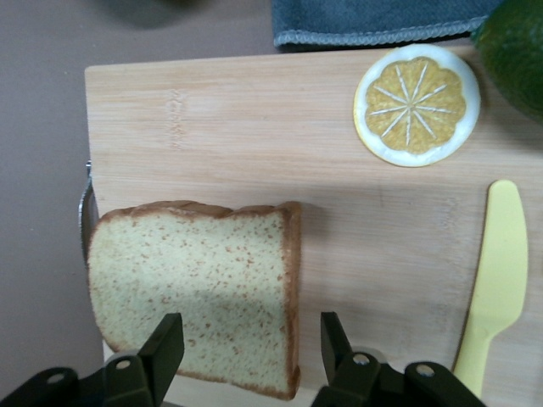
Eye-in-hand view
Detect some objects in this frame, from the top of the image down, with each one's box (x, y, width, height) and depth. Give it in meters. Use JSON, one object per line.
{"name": "blue cloth", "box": [272, 0, 230, 47], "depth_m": 0.176}
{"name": "lemon slice", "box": [354, 44, 126, 123], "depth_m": 0.161}
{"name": "wooden cutting board", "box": [86, 47, 457, 360], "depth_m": 0.179}
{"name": "yellow plastic knife", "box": [453, 180, 75, 217], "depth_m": 0.164}
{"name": "bread slice", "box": [88, 201, 213, 198], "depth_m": 0.190}

